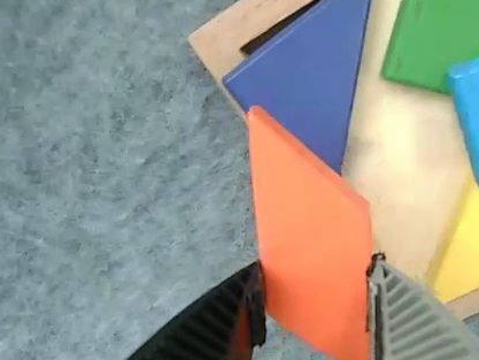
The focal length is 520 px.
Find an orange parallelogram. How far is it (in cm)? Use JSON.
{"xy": [306, 215], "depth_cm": 12.7}
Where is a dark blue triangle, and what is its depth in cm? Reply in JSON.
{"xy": [310, 76], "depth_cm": 13.3}
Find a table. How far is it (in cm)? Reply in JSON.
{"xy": [64, 146], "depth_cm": 15.6}
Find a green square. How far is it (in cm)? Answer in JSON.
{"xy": [465, 14], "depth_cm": 12.9}
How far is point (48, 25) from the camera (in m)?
0.141
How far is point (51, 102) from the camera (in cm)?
15.1
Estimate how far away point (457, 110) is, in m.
0.135
